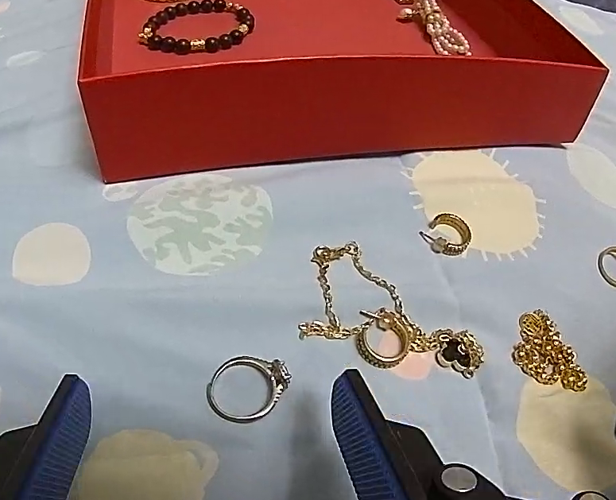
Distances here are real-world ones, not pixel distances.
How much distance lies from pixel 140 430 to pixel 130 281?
51 millimetres

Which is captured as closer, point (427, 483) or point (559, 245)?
point (427, 483)

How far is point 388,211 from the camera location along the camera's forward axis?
192 millimetres

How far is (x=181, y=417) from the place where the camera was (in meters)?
0.132

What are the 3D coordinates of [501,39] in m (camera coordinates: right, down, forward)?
(0.128, -0.131, 0.278)

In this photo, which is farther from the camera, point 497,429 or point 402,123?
point 402,123

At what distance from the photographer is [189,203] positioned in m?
0.177

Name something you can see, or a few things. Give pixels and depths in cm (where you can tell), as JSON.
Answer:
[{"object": "silver ring", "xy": [249, 388]}, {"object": "dark bead bracelet", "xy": [196, 27]}, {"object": "red box", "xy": [338, 116], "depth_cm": 18.6}]

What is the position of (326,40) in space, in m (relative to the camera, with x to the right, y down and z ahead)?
(0.014, -0.121, 0.269)

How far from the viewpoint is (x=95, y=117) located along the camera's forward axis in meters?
0.155

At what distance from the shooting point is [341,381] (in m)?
0.118

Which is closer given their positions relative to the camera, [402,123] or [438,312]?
[438,312]

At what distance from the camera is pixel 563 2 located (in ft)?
1.340

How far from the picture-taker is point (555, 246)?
0.651 ft

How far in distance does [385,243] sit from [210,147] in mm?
75

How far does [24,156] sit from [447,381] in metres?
0.190

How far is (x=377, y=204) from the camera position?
0.193 m
